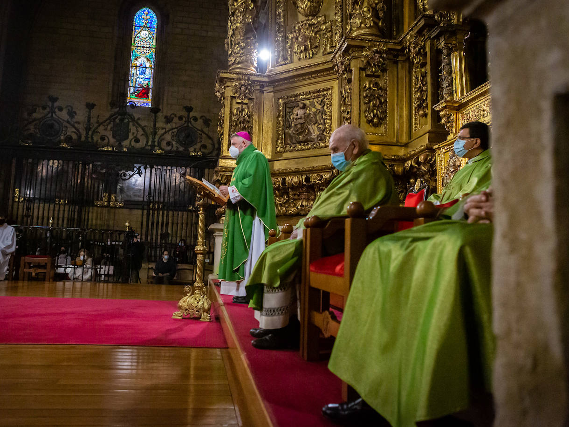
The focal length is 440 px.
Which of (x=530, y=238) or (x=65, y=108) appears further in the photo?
(x=65, y=108)

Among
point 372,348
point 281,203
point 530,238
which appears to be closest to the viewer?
point 530,238

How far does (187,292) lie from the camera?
4489 mm

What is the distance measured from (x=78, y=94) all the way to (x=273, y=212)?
1219 cm

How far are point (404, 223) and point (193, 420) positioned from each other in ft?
4.70

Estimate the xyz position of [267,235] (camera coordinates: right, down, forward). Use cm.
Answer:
(-17, 22, 445)

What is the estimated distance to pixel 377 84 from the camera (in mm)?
5142

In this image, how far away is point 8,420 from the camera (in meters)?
1.59

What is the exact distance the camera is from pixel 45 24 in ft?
45.8

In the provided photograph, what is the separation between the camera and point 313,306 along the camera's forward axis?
6.59ft

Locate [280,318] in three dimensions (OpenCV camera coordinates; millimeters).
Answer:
(-21, 516, 2156)

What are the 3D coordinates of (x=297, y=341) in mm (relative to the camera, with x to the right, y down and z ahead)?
(69, 686, 2345)

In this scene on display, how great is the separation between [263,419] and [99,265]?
34.7 ft

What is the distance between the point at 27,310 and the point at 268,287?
11.2ft

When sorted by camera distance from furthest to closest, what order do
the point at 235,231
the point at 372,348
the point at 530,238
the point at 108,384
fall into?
1. the point at 235,231
2. the point at 108,384
3. the point at 372,348
4. the point at 530,238

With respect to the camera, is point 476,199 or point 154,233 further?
point 154,233

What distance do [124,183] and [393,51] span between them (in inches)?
399

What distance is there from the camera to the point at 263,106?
21.0 feet

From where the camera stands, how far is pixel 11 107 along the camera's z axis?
43.0 ft

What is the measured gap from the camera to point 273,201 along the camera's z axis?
14.2 feet

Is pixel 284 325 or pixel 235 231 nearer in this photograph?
pixel 284 325

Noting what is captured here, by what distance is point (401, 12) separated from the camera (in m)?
5.47

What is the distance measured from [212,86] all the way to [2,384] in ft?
45.7
